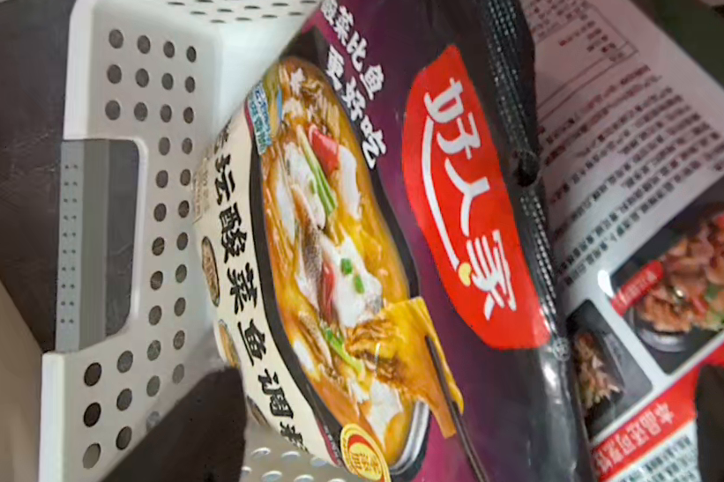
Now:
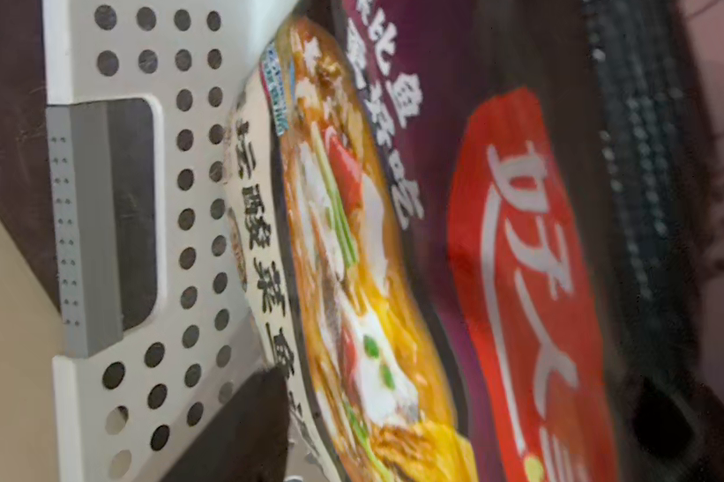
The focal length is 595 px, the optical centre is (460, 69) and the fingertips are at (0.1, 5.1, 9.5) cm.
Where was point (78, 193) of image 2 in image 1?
[84, 211]
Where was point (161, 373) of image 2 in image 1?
[129, 378]
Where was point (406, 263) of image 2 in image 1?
[373, 190]
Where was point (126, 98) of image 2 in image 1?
[123, 139]
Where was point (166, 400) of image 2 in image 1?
[131, 404]
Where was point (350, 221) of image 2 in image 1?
[330, 181]
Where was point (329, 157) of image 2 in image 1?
[312, 145]
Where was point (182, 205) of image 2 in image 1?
[156, 234]
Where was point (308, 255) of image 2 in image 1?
[286, 233]
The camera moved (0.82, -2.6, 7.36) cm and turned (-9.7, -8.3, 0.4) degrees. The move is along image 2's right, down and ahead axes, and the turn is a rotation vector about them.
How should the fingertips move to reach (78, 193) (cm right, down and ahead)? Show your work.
Same point in image 1: (84, 211)
Lens distortion: small
Without the rotation = (84, 211) rotated by (9.7, 8.3, -0.4) degrees = (203, 103)
Parallax in x = 203 - 78 = 125 px
Pixels from centre = 203 - 460 = -257 px
Depth = (focal length * move right - pixels from centre * move ahead) / parallax = (595 * 0.82 - (-257) * 7.36) / 125 = (487.9 - (-1891.52)) / 125 = 2379.42 / 125 = 19.0 cm
Right of the camera ~ -12.2 cm
Down from the camera ~ 3.7 cm
Offset = (right, down, depth) - fingertips = (-12.2, 3.7, 19.0) - (0.1, 5.1, 9.5) = (-12.3, -1.4, 9.5) cm
Between the fingers? no
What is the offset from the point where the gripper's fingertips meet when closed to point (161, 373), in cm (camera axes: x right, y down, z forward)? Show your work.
Same point in image 1: (129, 378)
Lens distortion: small
Without the rotation = (129, 378) rotated by (9.7, 8.3, -0.4) degrees = (253, 246)
Parallax in y = 246 - 373 = -127 px
Pixels from centre = 246 - 69 = 177 px
Depth = (focal length * move down - pixels from centre * move ahead) / parallax = (595 * (-2.6) - 177 * 7.36) / (-127) = (-1547 - 1302.72) / (-127) = -2849.72 / (-127) = 22.4 cm
Right of the camera ~ -11.3 cm
Down from the camera ~ 10.7 cm
Offset = (right, down, depth) - fingertips = (-11.3, 10.7, 22.4) - (0.1, 5.1, 9.5) = (-11.4, 5.6, 12.9) cm
Between the fingers? no
